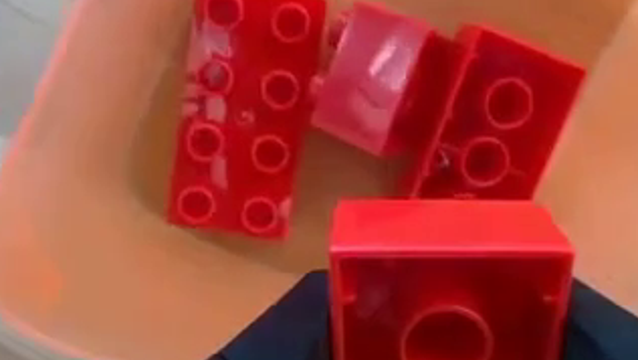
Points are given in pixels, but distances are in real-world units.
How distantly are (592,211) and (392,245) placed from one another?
0.122 m

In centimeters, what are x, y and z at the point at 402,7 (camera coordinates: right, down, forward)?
(2.4, -4.8, 18.1)

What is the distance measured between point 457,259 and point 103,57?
0.093 metres

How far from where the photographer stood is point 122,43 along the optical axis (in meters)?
0.153

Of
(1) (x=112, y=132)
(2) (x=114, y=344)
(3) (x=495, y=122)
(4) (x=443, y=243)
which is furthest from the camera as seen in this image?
(1) (x=112, y=132)

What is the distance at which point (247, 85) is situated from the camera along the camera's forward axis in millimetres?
163

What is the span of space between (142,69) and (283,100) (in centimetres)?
4.4

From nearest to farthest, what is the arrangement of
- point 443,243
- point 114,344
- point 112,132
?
point 443,243 → point 114,344 → point 112,132

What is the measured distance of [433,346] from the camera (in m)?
0.087

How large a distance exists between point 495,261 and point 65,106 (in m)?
0.090

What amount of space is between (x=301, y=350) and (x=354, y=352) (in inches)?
0.55

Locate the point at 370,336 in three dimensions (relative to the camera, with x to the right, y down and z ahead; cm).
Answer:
(0.7, 2.1, 8.7)

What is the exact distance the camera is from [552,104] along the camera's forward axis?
161 millimetres

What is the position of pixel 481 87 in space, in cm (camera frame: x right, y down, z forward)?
(4.0, -2.2, 15.8)

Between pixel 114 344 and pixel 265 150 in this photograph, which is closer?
pixel 114 344

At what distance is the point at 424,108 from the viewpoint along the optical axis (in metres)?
0.161

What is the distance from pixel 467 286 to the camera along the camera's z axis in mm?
84

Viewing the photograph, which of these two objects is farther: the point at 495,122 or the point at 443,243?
the point at 495,122

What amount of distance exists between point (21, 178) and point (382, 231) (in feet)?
0.246

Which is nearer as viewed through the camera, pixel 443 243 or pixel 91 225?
pixel 443 243

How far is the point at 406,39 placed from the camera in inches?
5.90

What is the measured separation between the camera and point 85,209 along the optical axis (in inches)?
6.97

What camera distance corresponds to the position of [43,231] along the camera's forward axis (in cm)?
14.7
